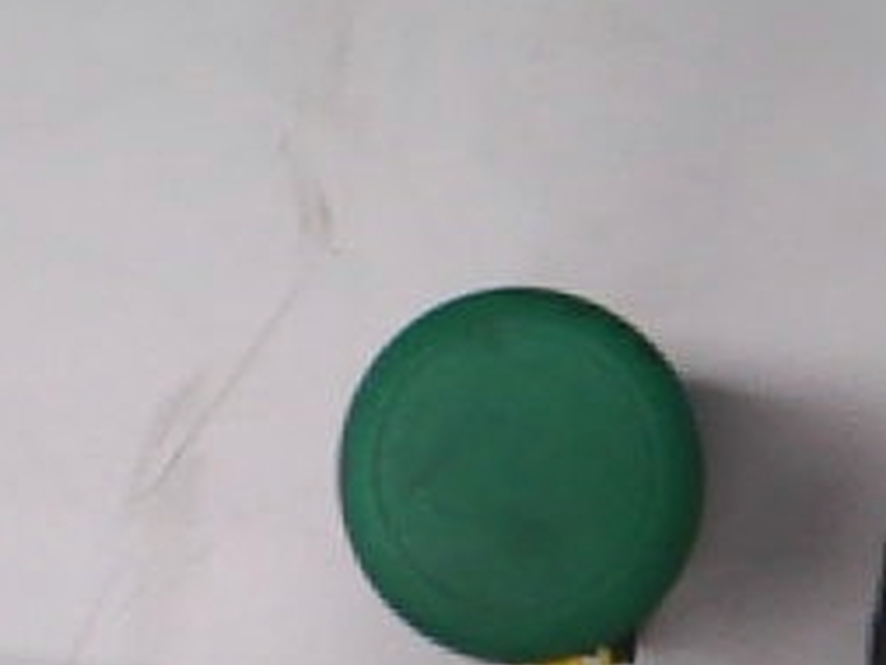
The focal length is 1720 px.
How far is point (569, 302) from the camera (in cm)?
18.3
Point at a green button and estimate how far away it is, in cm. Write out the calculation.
Position in the image: (516, 435)
Endpoints: (521, 288), (521, 659)
Span in pixels = 659 − 288 = 371 px
Physical span ≈ 3.8 cm
Distance from the camera = focal length × physical span / span in pixels = 1720 × 3.8 / 371 = 17.6 cm
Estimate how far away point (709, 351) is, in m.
0.253
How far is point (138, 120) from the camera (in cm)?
27.7
